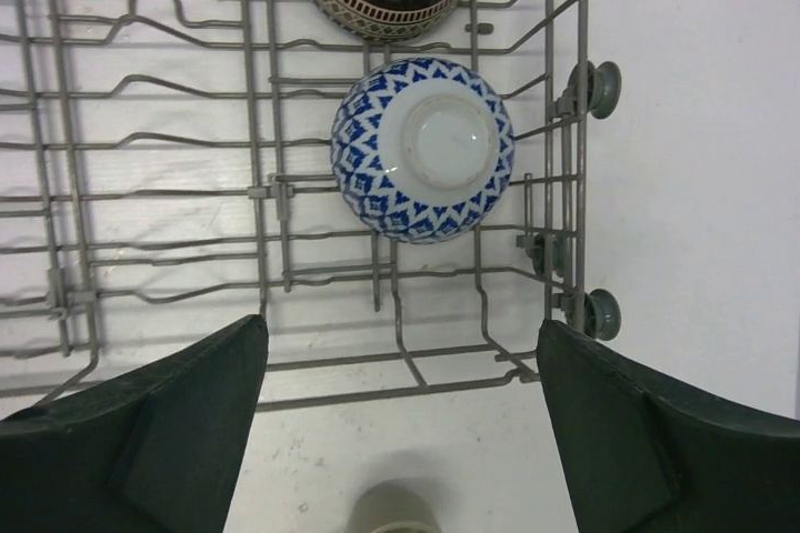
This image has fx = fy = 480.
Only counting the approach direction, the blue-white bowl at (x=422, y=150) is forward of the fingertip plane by 5 inches.
